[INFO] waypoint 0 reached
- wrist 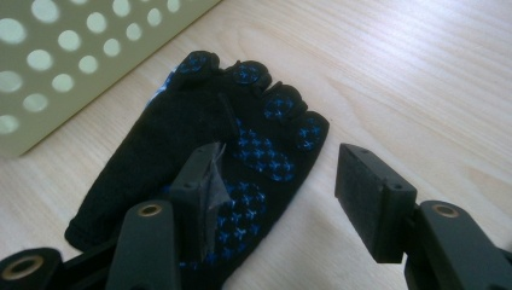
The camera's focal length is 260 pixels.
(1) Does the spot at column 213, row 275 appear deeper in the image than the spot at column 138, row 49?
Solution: No.
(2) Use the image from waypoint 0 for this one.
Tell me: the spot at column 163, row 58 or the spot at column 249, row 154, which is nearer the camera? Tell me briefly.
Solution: Closer: the spot at column 249, row 154
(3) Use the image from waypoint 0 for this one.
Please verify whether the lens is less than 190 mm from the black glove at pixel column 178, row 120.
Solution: Yes.
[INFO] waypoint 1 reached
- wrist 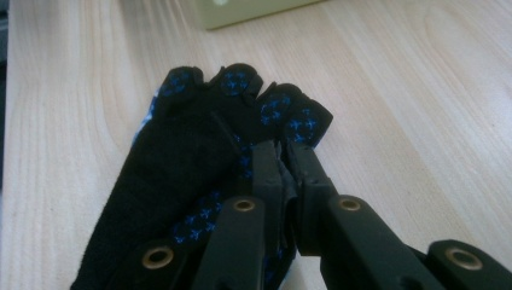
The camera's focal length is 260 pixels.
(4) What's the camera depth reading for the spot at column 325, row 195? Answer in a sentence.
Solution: Its depth is about 73 mm.
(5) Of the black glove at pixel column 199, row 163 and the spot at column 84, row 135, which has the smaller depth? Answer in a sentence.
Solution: The black glove at pixel column 199, row 163 is closest.
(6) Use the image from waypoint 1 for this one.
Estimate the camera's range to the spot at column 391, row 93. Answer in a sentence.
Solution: I'd say 142 mm.
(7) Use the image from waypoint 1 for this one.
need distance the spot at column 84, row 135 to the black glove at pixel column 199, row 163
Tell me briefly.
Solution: Straight line: 81 mm.
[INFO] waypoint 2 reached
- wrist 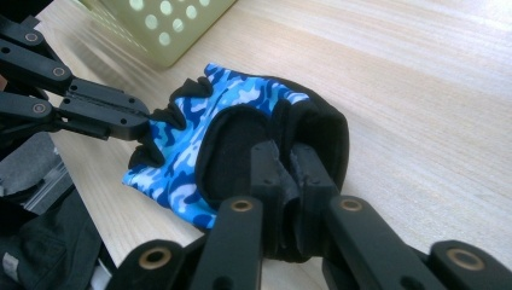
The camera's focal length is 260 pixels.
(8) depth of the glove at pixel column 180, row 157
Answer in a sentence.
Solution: That's 129 mm.
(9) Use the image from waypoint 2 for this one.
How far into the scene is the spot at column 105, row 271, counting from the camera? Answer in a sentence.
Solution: The camera is 245 mm from the spot at column 105, row 271.
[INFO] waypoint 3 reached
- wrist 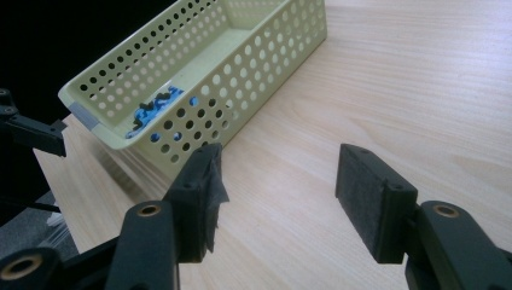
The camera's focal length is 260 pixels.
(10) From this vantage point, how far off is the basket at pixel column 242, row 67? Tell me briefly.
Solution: Close to 251 mm.
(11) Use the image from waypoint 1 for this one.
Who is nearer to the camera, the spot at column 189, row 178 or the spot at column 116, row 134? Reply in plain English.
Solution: The spot at column 189, row 178, by the look of it.
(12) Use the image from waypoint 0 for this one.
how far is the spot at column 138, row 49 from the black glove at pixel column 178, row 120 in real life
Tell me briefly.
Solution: Around 79 mm, point to point.
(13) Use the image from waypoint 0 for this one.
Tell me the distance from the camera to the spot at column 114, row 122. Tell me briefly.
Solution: 145 mm.
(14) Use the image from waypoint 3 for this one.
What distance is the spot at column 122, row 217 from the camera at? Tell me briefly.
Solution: 268 mm from the camera.
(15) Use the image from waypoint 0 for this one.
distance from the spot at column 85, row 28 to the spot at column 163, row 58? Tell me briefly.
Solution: Estimated: 49 mm.
